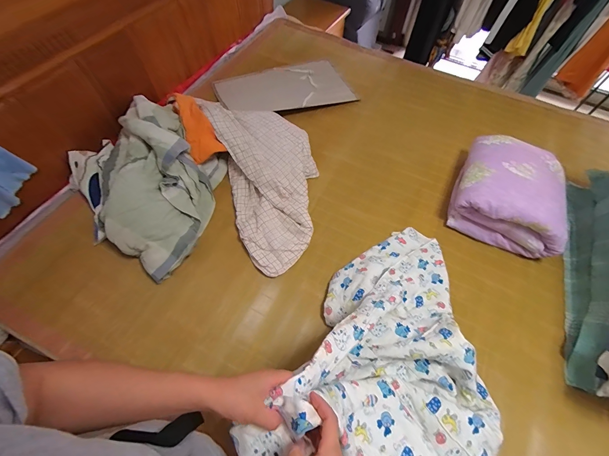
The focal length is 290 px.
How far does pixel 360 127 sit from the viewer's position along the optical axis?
1.14 metres

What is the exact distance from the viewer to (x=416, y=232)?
92.8 cm

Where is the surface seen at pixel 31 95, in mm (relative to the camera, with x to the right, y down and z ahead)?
(-731, -355, 775)

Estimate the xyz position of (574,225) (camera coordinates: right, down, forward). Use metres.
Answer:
(0.909, -0.010, 0.970)

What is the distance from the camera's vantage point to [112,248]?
0.87m

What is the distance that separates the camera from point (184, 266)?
86.3cm

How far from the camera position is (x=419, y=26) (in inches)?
63.48

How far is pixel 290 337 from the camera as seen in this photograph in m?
0.77

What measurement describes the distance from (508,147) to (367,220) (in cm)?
53.4

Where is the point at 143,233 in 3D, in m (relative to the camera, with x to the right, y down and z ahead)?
(-0.438, 0.014, 0.788)

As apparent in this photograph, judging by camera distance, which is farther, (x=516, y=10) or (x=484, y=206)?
(x=516, y=10)

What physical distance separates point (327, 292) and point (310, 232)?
0.19 m

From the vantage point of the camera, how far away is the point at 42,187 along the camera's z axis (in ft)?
2.97

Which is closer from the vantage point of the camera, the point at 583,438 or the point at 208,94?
the point at 583,438

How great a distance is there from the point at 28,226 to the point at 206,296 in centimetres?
63.4

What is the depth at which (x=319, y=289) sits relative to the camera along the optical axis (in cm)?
83.6

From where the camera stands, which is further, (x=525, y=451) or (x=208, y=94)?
(x=208, y=94)

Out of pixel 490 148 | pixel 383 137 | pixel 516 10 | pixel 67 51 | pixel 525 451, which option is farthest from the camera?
pixel 516 10

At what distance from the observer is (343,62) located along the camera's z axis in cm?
136.1

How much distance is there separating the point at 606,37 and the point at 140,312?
2.17 m

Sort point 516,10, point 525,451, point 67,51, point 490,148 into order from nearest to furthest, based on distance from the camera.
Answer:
point 525,451 → point 67,51 → point 490,148 → point 516,10

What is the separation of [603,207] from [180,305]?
1299 millimetres

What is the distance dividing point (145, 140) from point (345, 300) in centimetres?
75.3
